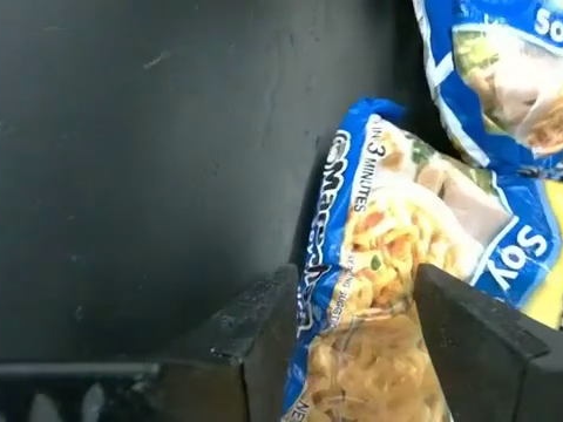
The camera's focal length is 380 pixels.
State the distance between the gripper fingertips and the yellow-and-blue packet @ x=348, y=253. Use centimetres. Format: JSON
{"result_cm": 0.8}
